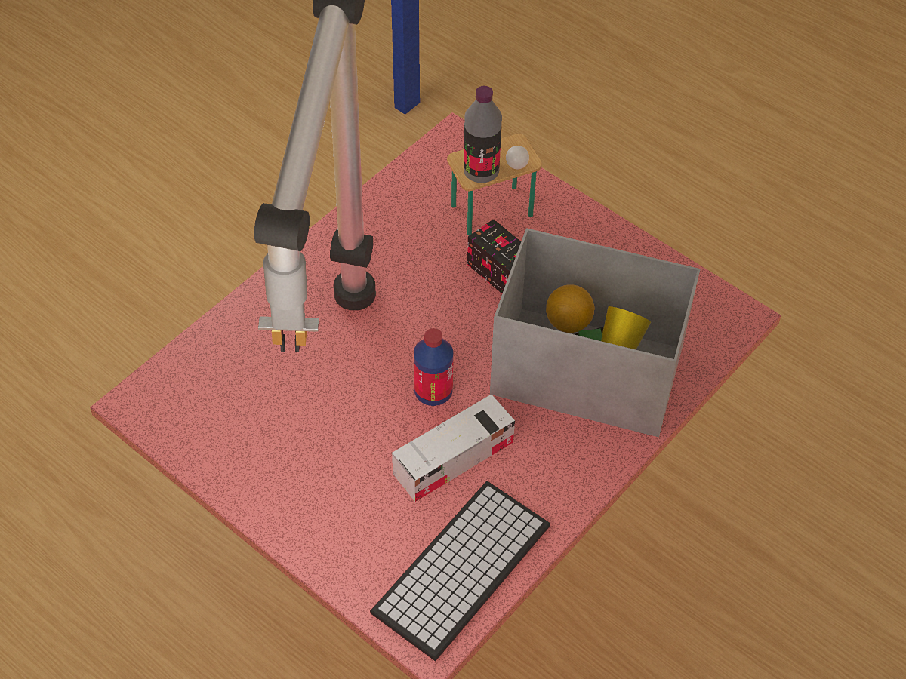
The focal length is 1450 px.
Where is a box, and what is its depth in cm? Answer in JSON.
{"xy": [453, 447], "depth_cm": 237.1}
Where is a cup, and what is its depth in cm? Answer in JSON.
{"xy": [624, 328], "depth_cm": 240.2}
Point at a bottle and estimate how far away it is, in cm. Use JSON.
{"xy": [433, 369], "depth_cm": 241.5}
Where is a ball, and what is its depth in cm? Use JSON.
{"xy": [517, 157], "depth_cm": 261.7}
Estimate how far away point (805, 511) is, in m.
3.241
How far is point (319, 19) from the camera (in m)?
2.102
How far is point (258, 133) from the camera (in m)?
3.927
